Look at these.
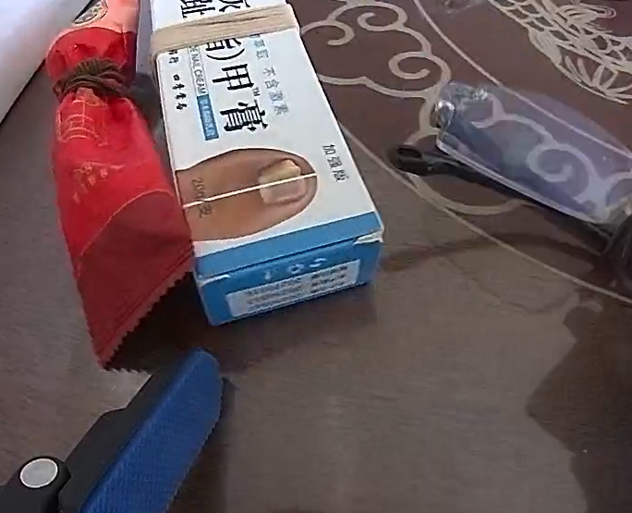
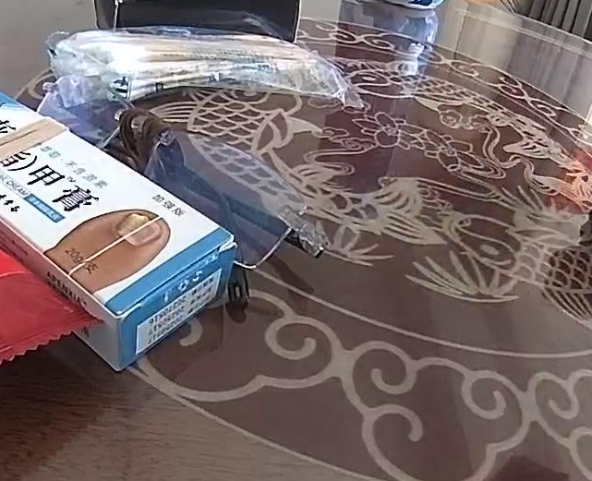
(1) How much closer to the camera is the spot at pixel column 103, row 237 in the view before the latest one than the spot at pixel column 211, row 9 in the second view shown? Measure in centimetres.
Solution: 16.9 cm
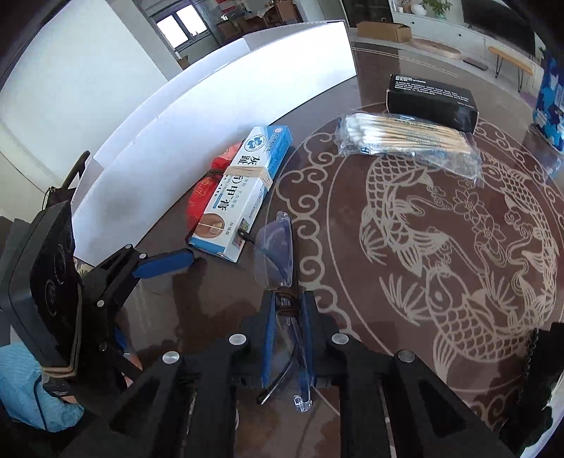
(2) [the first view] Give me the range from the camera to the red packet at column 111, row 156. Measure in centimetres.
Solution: 12.6 cm
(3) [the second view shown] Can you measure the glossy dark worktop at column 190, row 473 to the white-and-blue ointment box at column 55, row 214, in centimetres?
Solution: 7.6 cm
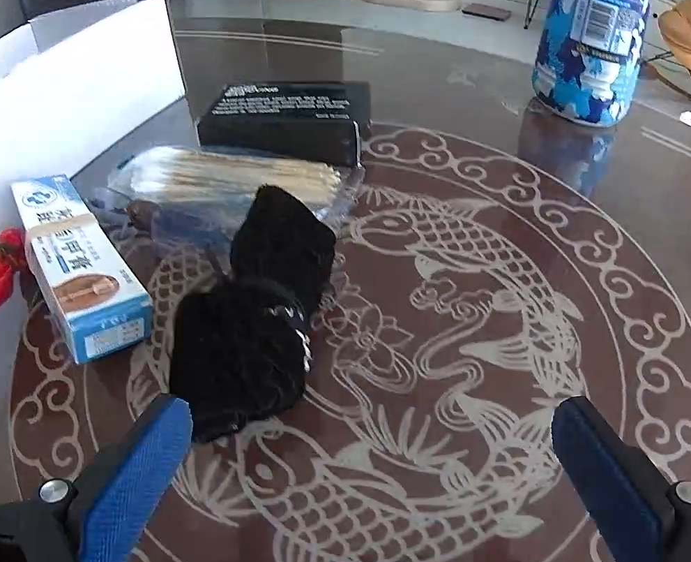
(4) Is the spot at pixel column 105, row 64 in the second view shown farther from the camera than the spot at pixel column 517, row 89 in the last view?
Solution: no
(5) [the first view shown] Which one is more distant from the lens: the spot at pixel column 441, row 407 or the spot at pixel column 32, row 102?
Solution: the spot at pixel column 32, row 102
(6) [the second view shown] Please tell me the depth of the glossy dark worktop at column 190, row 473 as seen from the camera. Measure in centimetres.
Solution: 11.9 cm
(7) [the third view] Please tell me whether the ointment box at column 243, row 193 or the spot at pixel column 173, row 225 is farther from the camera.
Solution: the spot at pixel column 173, row 225
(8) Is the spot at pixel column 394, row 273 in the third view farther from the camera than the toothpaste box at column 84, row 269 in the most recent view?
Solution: no
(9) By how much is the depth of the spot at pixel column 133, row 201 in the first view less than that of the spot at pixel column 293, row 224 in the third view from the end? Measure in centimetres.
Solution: 7.8 cm
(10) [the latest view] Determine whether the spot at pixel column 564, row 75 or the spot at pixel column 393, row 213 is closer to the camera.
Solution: the spot at pixel column 393, row 213
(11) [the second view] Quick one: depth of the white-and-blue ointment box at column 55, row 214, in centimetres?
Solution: 14.1 cm
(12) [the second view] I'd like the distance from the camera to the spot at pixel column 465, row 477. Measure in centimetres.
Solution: 13.3 cm
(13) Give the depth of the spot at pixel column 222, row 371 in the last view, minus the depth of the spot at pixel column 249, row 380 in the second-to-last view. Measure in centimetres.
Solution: 7.7 cm
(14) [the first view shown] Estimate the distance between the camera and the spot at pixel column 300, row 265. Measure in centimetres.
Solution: 12.1 cm
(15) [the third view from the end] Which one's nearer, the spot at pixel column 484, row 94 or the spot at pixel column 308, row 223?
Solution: the spot at pixel column 308, row 223
